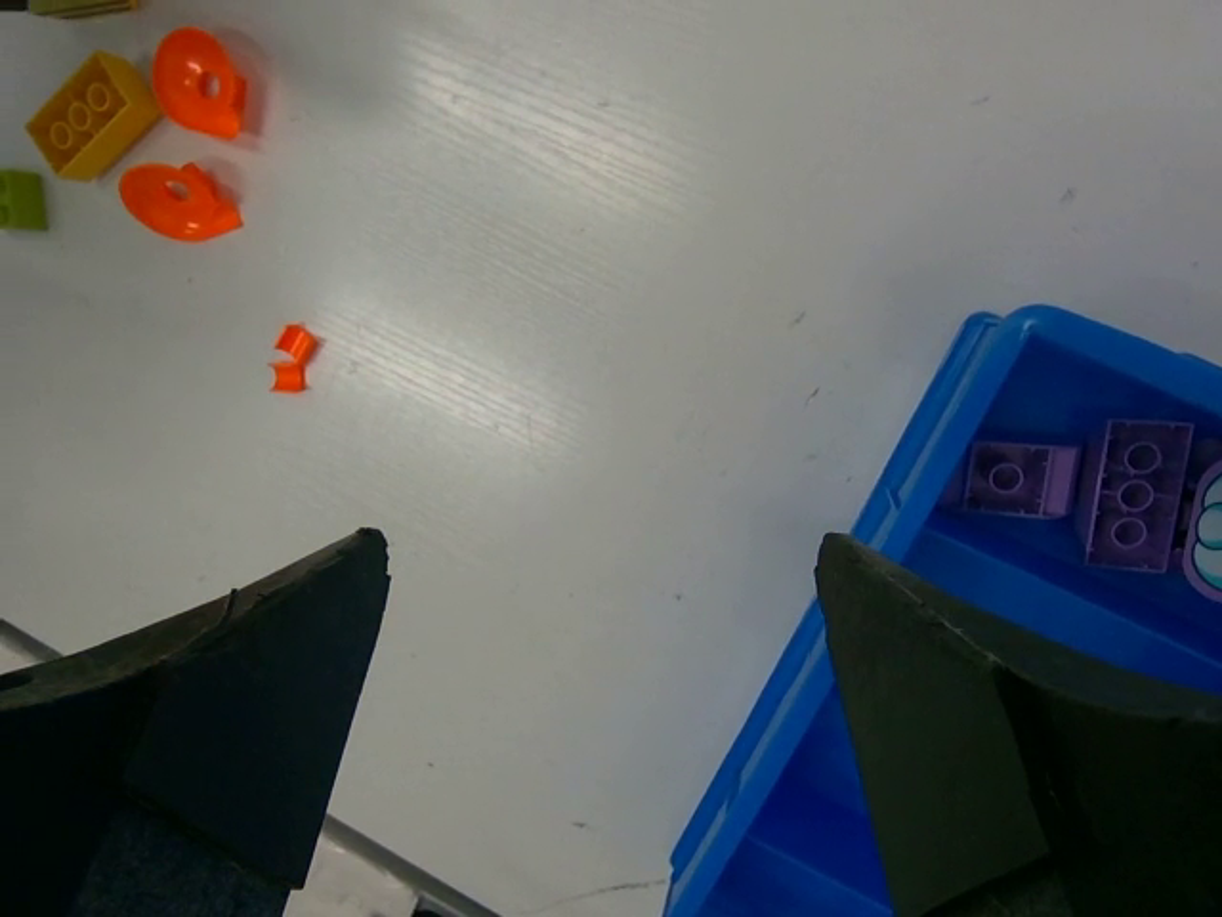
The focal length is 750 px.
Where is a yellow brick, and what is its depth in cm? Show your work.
Pixel: (104, 109)
Edge pixels: (49, 163), (139, 73)
Span in pixels = √((139 - 49)² + (163 - 73)²) = 127 px
True span ≈ 6.9 cm
Depth = focal length × true span / span in pixels = 750 × 6.9 / 127 = 40.7 cm
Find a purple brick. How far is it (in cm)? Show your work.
Pixel: (1135, 469)
Edge pixels: (1121, 569), (1142, 421)
Span in pixels = √((1142 - 1121)² + (569 - 421)²) = 149 px
True span ≈ 6.3 cm
Depth = focal length × true span / span in pixels = 750 × 6.3 / 149 = 31.7 cm
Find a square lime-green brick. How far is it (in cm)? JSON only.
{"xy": [23, 205], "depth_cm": 41.5}
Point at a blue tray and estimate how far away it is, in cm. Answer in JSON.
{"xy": [778, 839], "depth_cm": 34.4}
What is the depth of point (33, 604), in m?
0.494
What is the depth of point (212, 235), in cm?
40.3
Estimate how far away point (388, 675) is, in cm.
44.0
